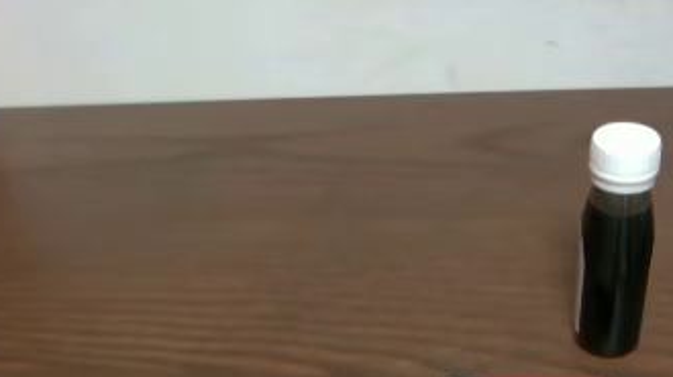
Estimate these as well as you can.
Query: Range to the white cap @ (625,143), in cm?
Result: 28.1
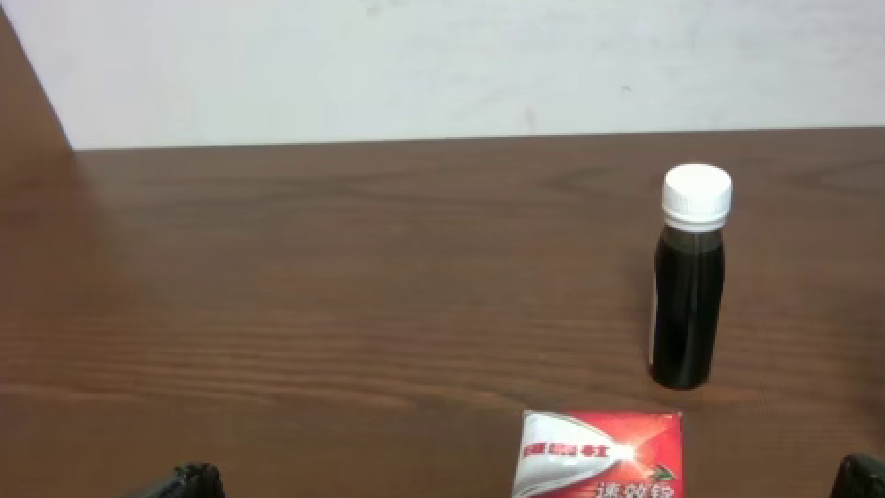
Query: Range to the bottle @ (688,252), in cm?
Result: 28.9
